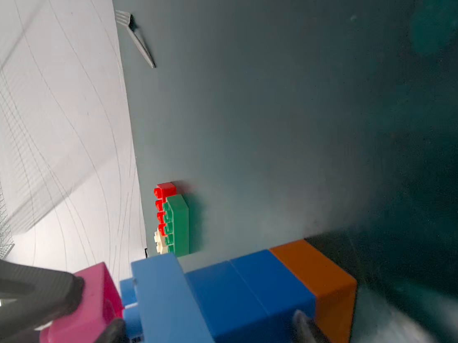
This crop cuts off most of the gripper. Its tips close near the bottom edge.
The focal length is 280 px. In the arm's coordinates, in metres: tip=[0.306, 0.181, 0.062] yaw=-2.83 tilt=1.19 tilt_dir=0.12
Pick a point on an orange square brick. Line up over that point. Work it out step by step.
Orange square brick: pixel (325, 281)
Going straight down, the gripper lands at: (329, 295)
Offset right in the picture ≈ 0.006 m
Offset up in the picture ≈ 0.013 m
Picture right, in the arm's axes = (cos(yaw), sin(yaw)) = (cos(-2.83), sin(-2.83)) = (-0.952, -0.307)
Picture up, in the arm's axes = (-sin(yaw), cos(yaw)) = (0.307, -0.952)
Move = offset right × picture right + offset up × picture up = 0.006 × (-0.952, -0.307) + 0.013 × (0.307, -0.952) = (-0.002, -0.014) m
Goal = tip + move = (0.306, 0.181) + (-0.002, -0.014) = (0.304, 0.167) m
Length of the move = √((-0.002)² + (-0.014)²) = 0.014 m
Lined up before the move (within 0.02 m)? 0.014 < 0.02, so yes
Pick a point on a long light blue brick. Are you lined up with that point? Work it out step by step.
Long light blue brick: pixel (175, 319)
Going straight down, the gripper lands at: (329, 295)
Offset right in the picture ≈ 0.005 m, ignoring height (the point only appears left of the landing spot because of the viewpoint)
Offset up in the picture ≈ 0.014 m, ignoring height (the point only appears below the landing spot because of the viewpoint)
Picture right, in the arm's axes = (cos(yaw), sin(yaw)) = (cos(-2.83), sin(-2.83)) = (-0.952, -0.307)
Picture up, in the arm's axes = (-sin(yaw), cos(yaw)) = (0.307, -0.952)
Move = offset right × picture right + offset up × picture up = 0.005 × (-0.952, -0.307) + 0.014 × (0.307, -0.952) = (0.000, -0.015) m
Goal = tip + move = (0.306, 0.181) + (0.000, -0.015) = (0.306, 0.166) m
Length of the move = √(0.000² + (-0.015)²) = 0.015 m
Lined up (within 0.02 m)? 0.015 < 0.02, so yes
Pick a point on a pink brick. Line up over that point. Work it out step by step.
Pink brick: pixel (92, 306)
Going straight down, the gripper lands at: (329, 295)
Offset right in the picture ≈ -0.024 m
Offset up in the picture ≈ 0.004 m
Picture right, in the arm's axes = (cos(yaw), sin(yaw)) = (cos(-2.83), sin(-2.83)) = (-0.952, -0.307)
Picture up, in the arm's axes = (-sin(yaw), cos(yaw)) = (0.307, -0.952)
Move = offset right × picture right + offset up × picture up = -0.024 × (-0.952, -0.307) + 0.004 × (0.307, -0.952) = (0.024, 0.004) m
Goal = tip + move = (0.306, 0.181) + (0.024, 0.004) = (0.330, 0.185) m
Length of the move = √(0.024² + 0.004²) = 0.024 m
Lined up before the move (within 0.02 m)? 0.024 ≥ 0.02, so no
